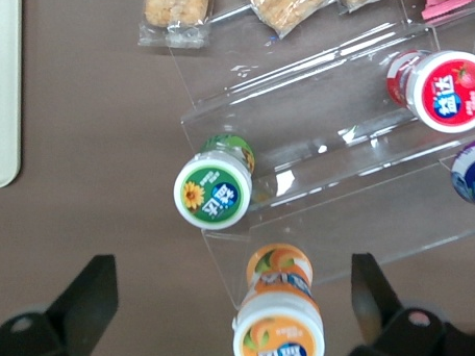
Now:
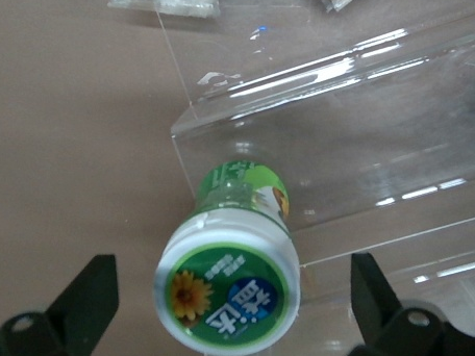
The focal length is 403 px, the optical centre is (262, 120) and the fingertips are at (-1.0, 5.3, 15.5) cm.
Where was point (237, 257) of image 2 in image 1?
[215, 172]
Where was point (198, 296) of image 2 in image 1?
[197, 195]
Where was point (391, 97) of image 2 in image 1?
[312, 90]
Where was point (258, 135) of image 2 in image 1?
[234, 119]
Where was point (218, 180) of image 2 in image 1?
[209, 144]
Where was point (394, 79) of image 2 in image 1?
[313, 79]
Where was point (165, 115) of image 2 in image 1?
[176, 113]
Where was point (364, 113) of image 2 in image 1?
[297, 101]
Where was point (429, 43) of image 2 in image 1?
[338, 55]
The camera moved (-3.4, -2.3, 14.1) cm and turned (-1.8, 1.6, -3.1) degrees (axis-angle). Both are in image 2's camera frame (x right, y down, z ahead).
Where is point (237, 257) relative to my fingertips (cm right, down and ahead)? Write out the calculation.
Match in image 1: (215, 172)
Lens distortion: small
With the camera's turn undone = (215, 172) rotated by (1.8, -1.6, 3.1) degrees = (201, 156)
Parallax in y = 156 - 257 = -101 px
Pixels from centre = 156 - 120 = 36 px
Depth = (focal length * move down - pixels from centre * move ahead) / parallax = (403 * (-2.3) - 36 * 14.1) / (-101) = (-926.9 - 507.6) / (-101) = -1434.5 / (-101) = 14.2 cm
Right of the camera = (x - centre x) * depth / focal length = (237 - 262) * 14.2 / 403 = -0.9 cm
Down from the camera = (y - centre y) * depth / focal length = (257 - 120) * 14.2 / 403 = 4.8 cm
Offset = (right, down, depth) - fingertips = (-0.9, 4.8, 14.2) - (-1.0, 5.3, 15.5) = (0.1, -0.5, -1.3) cm
Is that point where the fingertips would close? yes
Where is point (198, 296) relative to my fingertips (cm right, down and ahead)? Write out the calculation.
Match in image 1: (197, 195)
Lens distortion: small
With the camera's turn undone = (197, 195) rotated by (1.8, -1.6, 3.1) degrees = (182, 178)
Parallax in y = 178 - 296 = -118 px
Pixels from centre = 178 - 120 = 58 px
Depth = (focal length * move down - pixels from centre * move ahead) / parallax = (403 * (-2.3) - 58 * 14.1) / (-118) = (-926.9 - 817.8) / (-118) = -1744.7 / (-118) = 14.8 cm
Right of the camera = (x - centre x) * depth / focal length = (198 - 262) * 14.8 / 403 = -2.4 cm
Down from the camera = (y - centre y) * depth / focal length = (296 - 120) * 14.8 / 403 = 6.5 cm
Offset = (right, down, depth) - fingertips = (-2.4, 6.5, 14.8) - (-1.0, 5.3, 15.5) = (-1.4, 1.2, -0.7) cm
Is that point where the fingertips would close? maybe
